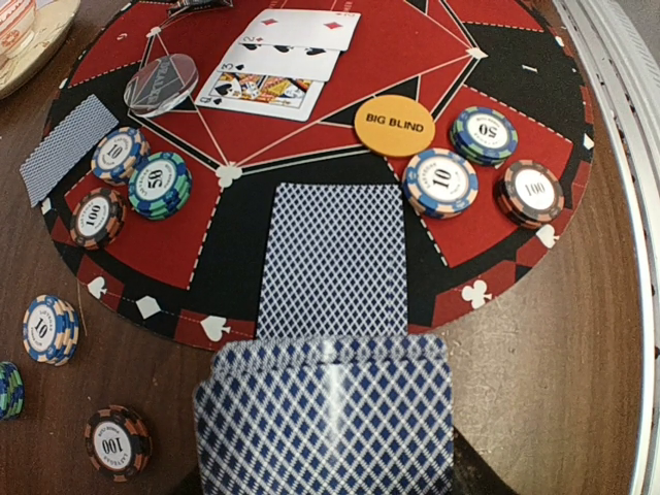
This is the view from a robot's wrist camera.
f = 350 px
How far into the scene is the point at (608, 393), counting from the camera (centimetres)? Number only. Answer: 14.6
Where along the depth axis is the point at (121, 334), counting from the camera (centimetres)? Number only. Answer: 16.5
Is the distance from the camera to the point at (234, 356) greater than the distance to the point at (632, 202)? (yes/no) Answer: No
how far away is the point at (63, 258) from the camera in this shot
[centimetres] Number only. Answer: 17.9
